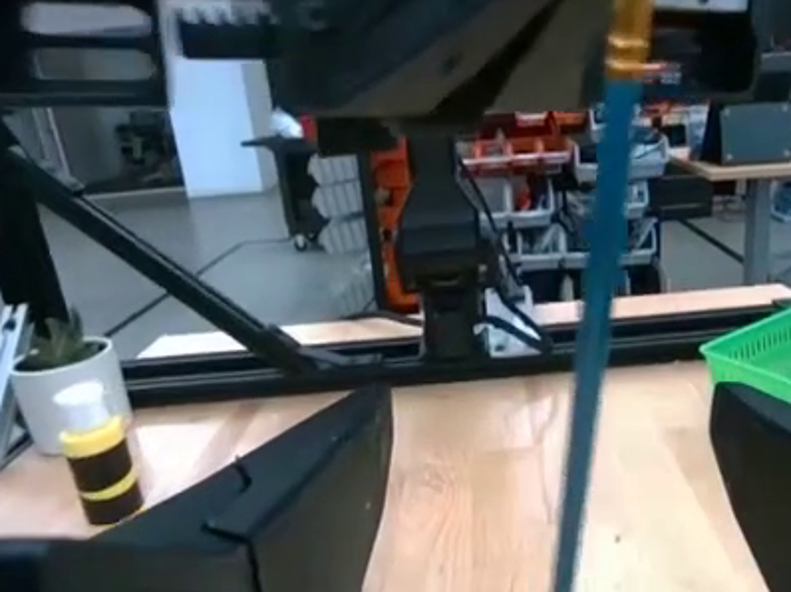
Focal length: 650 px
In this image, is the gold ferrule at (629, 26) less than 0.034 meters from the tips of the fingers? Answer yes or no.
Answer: No
